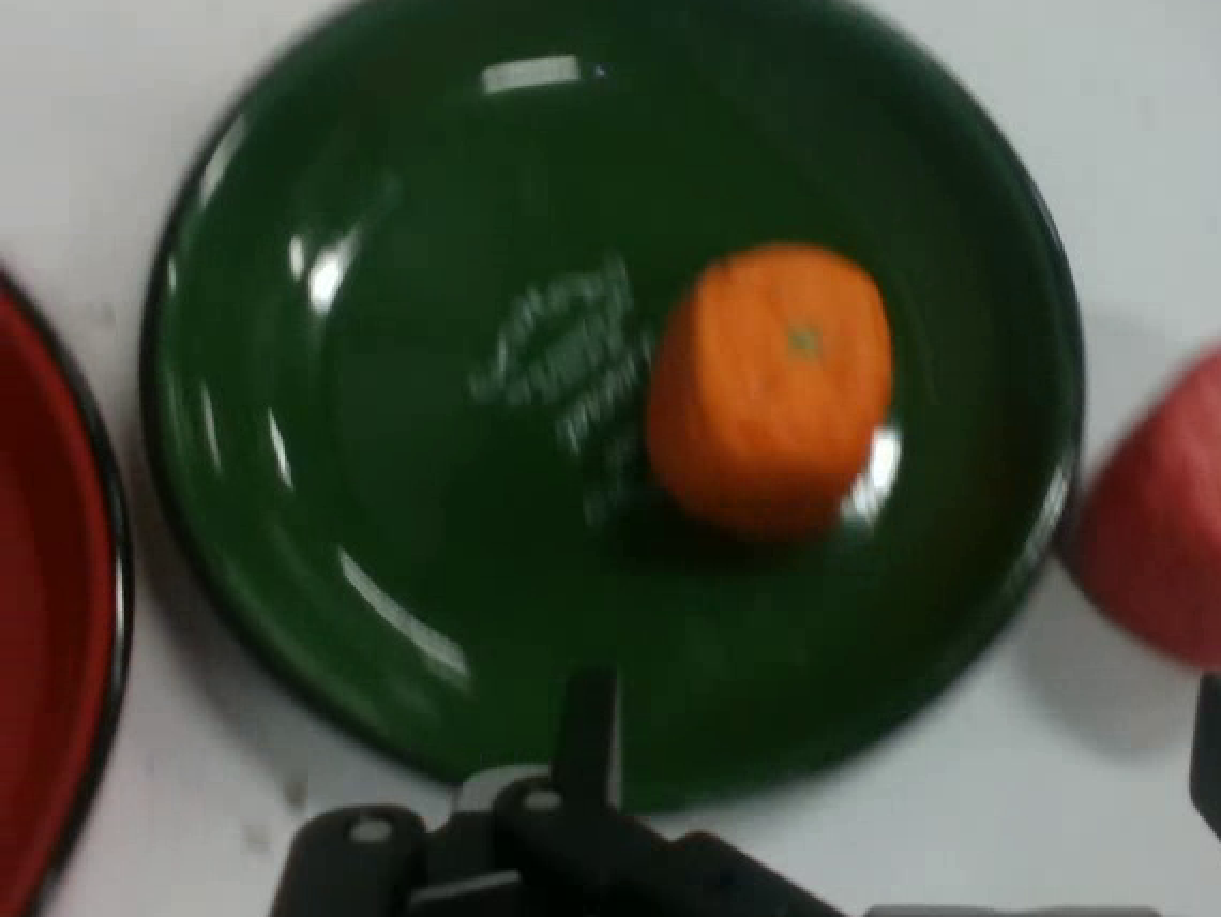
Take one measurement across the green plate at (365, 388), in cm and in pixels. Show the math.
True size ~ 22.3 cm
Edge pixels: (142, 386), (1082, 386)
Apparent size = 1082 - 142 = 940 px
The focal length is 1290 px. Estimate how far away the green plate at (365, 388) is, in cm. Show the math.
Distance from the camera = focal length * true size / apparent size = 1290 * 22.3 / 940 = 30.6 cm
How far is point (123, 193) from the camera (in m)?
0.34
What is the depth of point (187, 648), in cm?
30.7
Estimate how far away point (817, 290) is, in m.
0.31
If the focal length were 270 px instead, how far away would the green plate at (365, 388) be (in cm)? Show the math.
Distance from the camera = focal length * true size / apparent size = 270 * 22.3 / 940 = 6.4 cm
